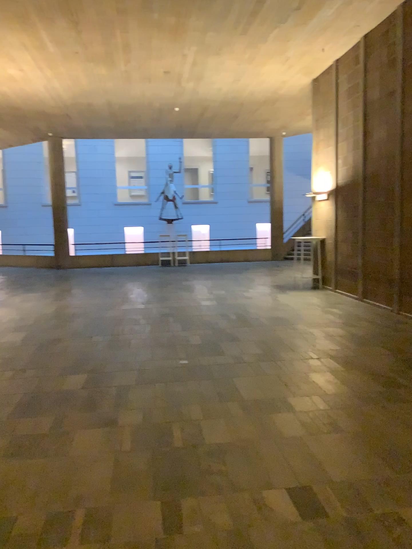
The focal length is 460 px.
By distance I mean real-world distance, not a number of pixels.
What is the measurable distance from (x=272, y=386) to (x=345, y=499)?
1758 millimetres

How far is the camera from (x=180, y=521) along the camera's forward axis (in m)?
2.38

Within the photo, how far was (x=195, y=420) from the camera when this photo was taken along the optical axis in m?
3.57

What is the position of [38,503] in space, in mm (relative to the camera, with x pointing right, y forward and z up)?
(-931, 2547, -1318)

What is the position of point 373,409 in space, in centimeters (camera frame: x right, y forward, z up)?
(137, 370, -115)

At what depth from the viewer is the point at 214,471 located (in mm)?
2824

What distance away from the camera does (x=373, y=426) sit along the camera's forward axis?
11.1 ft

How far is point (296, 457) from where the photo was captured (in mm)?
2980

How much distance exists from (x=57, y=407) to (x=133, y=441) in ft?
3.18

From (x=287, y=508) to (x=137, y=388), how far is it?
6.89 ft

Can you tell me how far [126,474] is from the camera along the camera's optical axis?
9.24 feet

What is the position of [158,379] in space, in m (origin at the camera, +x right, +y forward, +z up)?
(-0.46, 4.48, -1.09)

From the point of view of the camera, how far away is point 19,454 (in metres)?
3.09

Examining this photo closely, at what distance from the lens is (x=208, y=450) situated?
3086 millimetres

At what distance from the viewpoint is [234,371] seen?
15.4ft
